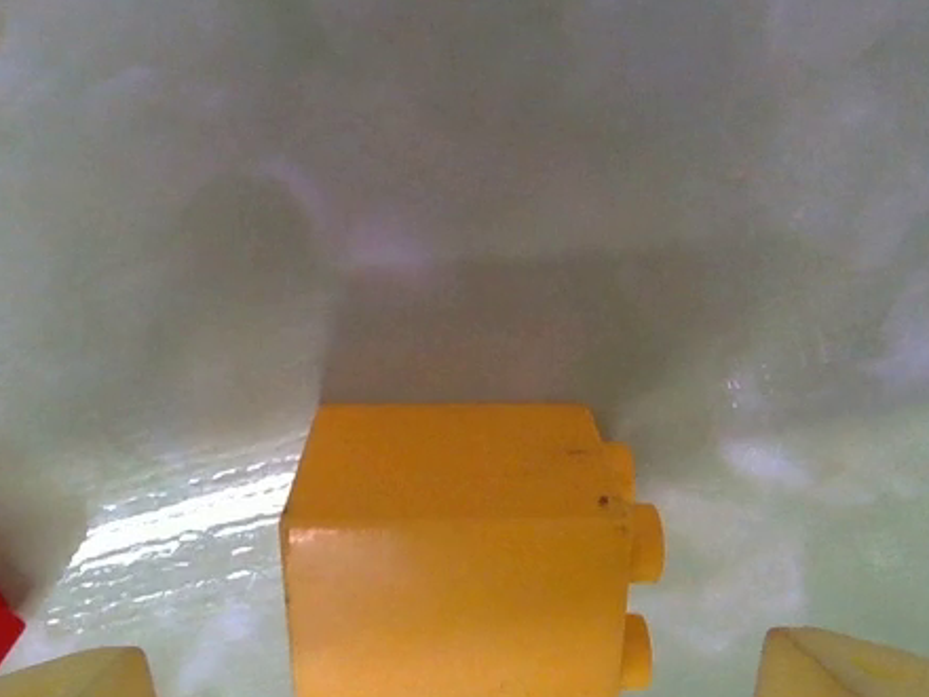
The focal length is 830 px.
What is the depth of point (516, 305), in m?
0.112
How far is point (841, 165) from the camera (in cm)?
10.5
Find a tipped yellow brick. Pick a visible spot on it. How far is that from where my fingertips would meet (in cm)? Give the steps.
Where the fingertips would meet: pixel (454, 676), depth ≈ 9.3 cm
Tipped yellow brick: pixel (465, 575), depth ≈ 9.0 cm
Forward = object depth − fingertip depth = 9.0 − 9.3 = -0.3 cm
Right of the fingertips ≈ 0.1 cm
Down from the fingertips ≈ -1.2 cm
Straight-line distance = √(forward² + right² + down²) = √((-0.3)² + 0.1² + (-1.2)²) = 1.2 cm
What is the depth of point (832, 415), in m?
0.118
